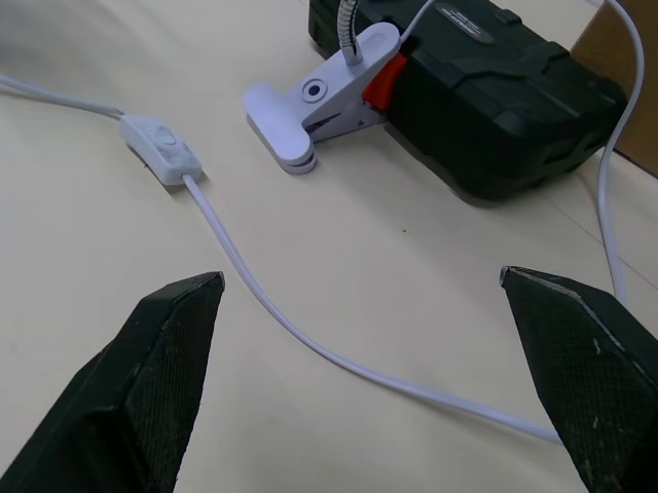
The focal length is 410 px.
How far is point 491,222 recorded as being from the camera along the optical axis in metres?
0.282

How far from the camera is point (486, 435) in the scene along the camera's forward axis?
0.622ft

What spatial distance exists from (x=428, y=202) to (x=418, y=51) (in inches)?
3.90

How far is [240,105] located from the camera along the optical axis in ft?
1.000

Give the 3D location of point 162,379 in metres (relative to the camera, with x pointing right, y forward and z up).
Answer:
(-0.027, 0.066, -0.022)

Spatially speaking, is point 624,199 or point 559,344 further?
point 624,199

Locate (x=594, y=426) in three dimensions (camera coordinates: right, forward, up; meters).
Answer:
(0.045, 0.068, -0.030)

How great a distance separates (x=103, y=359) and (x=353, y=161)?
0.814 ft

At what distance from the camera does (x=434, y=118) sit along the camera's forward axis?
27.3cm

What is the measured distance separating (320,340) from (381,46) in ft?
0.627

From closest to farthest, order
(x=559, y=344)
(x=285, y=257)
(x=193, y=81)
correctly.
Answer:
(x=559, y=344) → (x=285, y=257) → (x=193, y=81)

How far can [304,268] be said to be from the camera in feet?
0.755

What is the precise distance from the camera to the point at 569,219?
29.6cm

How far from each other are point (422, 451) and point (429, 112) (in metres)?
0.207

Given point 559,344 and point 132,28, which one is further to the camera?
point 132,28

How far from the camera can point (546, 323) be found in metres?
0.083

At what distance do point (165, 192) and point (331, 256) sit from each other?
0.108 meters

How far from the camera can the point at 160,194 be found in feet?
0.799

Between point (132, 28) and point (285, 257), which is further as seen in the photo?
point (132, 28)

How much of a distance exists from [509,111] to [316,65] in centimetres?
18.0

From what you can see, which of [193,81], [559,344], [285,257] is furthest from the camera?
[193,81]

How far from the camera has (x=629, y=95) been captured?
1.016 feet

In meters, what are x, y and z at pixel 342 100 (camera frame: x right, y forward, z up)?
(0.012, 0.274, 0.099)
